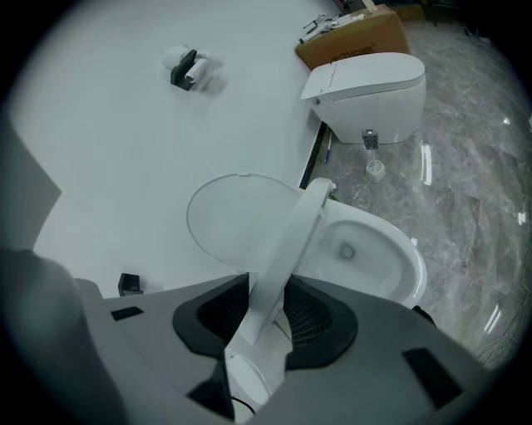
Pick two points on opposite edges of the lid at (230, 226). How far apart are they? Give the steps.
Actual span ~ 29.4 cm
Edge pixels: (215, 257), (257, 174)
Span in pixels = sqrt((257 - 215)**2 + (257 - 174)**2) = 93 px
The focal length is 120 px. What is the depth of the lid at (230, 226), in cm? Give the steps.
Distance = focal length * actual span / span in pixels = 120 * 29.4 / 93 = 37.9 cm
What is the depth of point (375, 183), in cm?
62.5
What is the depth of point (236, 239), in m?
0.397
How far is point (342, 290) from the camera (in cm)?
6.9
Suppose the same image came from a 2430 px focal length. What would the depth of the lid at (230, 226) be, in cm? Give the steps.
Distance = focal length * actual span / span in pixels = 2430 * 29.4 / 93 = 768.2 cm
